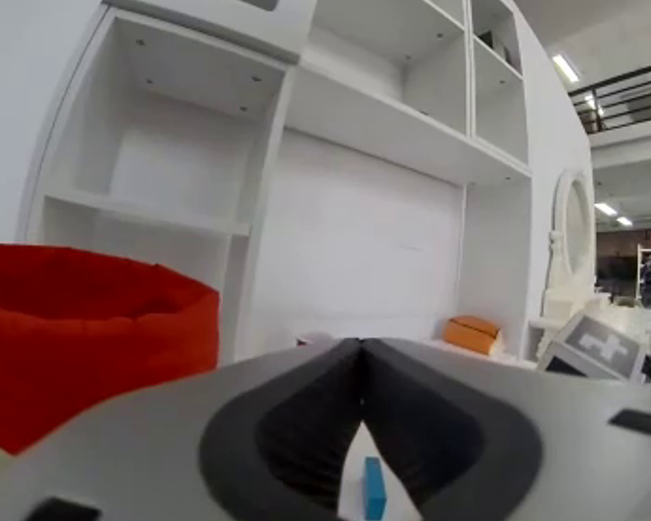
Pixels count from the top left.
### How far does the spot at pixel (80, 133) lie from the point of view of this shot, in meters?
Approx. 0.279 meters.

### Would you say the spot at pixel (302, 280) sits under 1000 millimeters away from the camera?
Yes.

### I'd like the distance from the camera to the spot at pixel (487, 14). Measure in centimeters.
Approx. 63.4 centimeters.

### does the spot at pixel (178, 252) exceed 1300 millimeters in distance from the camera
No.

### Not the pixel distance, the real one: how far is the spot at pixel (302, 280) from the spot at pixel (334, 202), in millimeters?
Approx. 195 millimeters.

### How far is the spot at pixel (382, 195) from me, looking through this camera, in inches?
Approx. 28.2 inches.

